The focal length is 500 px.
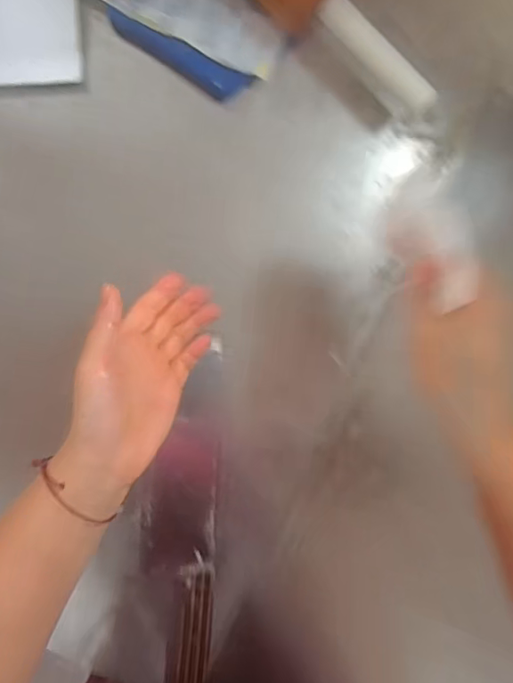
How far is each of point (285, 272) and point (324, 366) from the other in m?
0.097

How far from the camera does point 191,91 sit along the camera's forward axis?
430 mm

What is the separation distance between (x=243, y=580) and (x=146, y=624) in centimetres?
9.6

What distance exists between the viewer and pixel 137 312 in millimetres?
359

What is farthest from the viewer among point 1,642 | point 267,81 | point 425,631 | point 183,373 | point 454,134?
point 425,631

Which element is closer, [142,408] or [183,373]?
[142,408]

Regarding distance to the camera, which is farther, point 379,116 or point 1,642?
point 379,116

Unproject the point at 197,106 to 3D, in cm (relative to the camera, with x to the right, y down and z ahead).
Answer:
(-5.5, -21.7, 43.4)

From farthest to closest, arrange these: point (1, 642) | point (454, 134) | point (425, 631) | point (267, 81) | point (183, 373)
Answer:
point (425, 631) > point (454, 134) > point (267, 81) > point (183, 373) > point (1, 642)

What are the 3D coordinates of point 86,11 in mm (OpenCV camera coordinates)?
(-153, -299, 402)

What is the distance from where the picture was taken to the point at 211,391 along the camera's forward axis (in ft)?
1.588

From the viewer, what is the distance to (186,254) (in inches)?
18.69

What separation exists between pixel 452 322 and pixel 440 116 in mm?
357

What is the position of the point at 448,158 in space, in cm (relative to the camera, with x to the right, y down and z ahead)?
(18.3, -17.9, 48.9)

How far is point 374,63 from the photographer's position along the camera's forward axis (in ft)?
1.395

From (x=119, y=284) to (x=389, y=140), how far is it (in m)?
0.294

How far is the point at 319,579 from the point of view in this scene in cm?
53.3

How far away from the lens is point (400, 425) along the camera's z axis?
1.690ft

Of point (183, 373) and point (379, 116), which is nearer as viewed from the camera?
point (183, 373)

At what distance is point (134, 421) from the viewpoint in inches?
12.95

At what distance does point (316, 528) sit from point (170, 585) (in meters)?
0.146

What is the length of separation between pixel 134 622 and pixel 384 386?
0.318 m

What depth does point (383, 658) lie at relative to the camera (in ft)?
1.761
